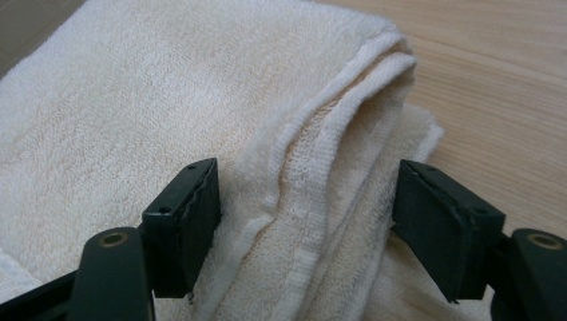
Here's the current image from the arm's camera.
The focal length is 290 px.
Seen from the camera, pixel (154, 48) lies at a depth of 10.9 cm.
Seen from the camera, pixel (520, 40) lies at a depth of 14.2 cm.
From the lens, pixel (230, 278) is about 7.6 cm away.
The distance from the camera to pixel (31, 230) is 8.5 cm.
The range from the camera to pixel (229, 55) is 10.1 cm.
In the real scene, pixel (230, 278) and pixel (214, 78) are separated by 6.5 cm, point to point.
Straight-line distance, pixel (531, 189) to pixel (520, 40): 8.0 cm.
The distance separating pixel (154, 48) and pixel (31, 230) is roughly 7.2 cm.
